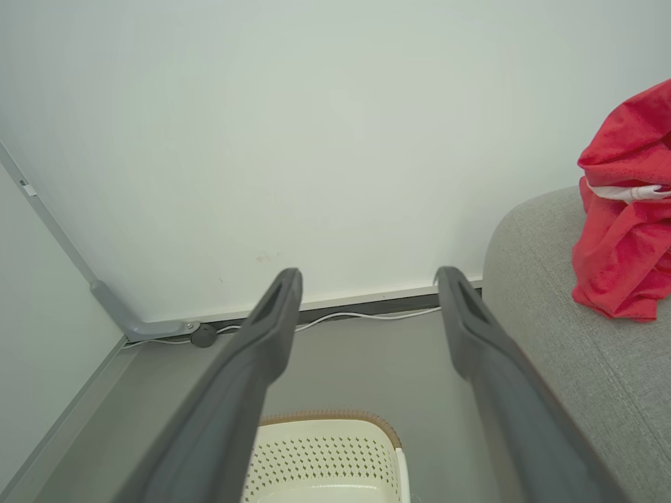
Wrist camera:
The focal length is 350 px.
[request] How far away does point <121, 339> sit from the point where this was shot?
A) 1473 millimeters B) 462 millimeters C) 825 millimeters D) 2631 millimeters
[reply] C)
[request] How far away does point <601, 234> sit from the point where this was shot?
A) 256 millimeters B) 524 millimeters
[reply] A)
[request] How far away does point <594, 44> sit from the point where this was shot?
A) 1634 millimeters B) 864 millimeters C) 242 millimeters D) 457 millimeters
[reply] D)
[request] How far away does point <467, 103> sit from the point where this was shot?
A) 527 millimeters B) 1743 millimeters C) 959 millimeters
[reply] A)
